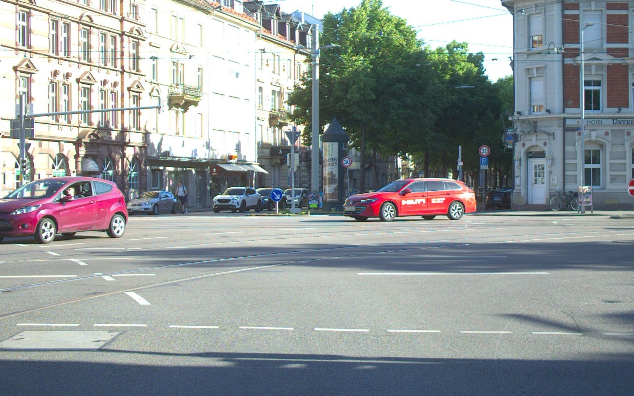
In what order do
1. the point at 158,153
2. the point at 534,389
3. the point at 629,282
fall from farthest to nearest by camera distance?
the point at 158,153
the point at 629,282
the point at 534,389

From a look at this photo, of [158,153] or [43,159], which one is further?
[158,153]

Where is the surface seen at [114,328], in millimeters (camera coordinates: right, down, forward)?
(-1889, 1263, 10650)

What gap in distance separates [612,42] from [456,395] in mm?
52507

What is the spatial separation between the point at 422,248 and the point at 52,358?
14.5 m

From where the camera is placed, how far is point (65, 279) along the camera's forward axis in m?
16.0

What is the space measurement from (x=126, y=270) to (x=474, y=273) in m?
5.33

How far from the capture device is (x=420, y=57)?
6938 centimetres

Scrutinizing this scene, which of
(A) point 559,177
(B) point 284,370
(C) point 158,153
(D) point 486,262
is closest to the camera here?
(B) point 284,370

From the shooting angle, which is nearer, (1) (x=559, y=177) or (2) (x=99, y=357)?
(2) (x=99, y=357)

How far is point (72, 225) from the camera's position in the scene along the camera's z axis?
83.1 feet

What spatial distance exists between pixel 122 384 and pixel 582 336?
4.86 m

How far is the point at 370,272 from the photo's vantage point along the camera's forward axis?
17236 mm

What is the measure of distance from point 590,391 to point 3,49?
54.6 metres

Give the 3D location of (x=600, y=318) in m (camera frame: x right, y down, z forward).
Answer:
(3.08, 1.34, 12.21)

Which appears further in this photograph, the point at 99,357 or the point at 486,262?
the point at 486,262

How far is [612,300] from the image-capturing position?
13.8 metres

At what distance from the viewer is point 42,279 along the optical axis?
52.1ft

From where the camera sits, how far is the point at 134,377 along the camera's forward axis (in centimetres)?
834

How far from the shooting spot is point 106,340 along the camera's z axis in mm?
9907

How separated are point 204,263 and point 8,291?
5.35m

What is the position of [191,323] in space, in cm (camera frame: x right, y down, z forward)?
(-122, 127, 1116)

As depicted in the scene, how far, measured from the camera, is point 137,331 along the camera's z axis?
35.0 feet
